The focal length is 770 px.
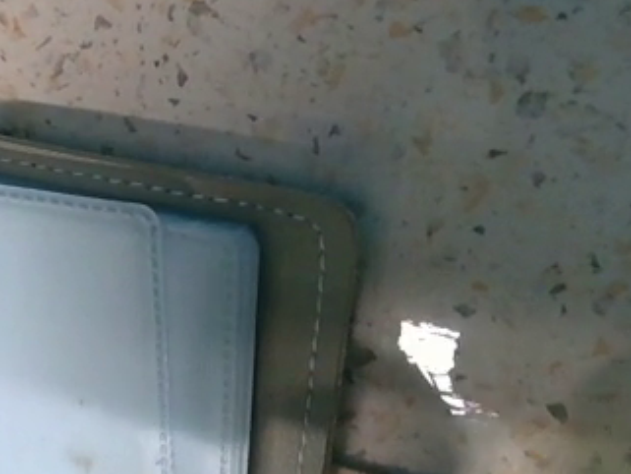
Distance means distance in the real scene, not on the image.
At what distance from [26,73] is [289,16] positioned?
0.041 metres

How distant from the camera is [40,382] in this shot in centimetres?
11.3

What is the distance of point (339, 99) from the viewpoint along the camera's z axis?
0.319 ft

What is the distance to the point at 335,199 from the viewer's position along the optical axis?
10.1cm

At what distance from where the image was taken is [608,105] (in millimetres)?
89

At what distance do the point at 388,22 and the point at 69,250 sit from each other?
0.170ft

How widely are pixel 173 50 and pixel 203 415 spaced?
0.163 ft

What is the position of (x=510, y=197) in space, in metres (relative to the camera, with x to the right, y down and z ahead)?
(0.023, -0.005, 0.095)

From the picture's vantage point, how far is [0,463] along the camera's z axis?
0.394ft

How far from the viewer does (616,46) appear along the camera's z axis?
0.284ft

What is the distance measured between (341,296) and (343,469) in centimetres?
2.8

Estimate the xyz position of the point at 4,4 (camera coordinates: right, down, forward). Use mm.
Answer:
(-44, -33, 107)

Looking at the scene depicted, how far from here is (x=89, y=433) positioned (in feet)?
0.369

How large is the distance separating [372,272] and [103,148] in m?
0.042

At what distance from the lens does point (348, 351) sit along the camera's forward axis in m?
0.107

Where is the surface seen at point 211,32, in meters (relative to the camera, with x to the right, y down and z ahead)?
(-0.014, -0.026, 0.099)

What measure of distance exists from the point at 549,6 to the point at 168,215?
2.08 inches

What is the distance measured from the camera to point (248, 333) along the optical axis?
0.332 feet
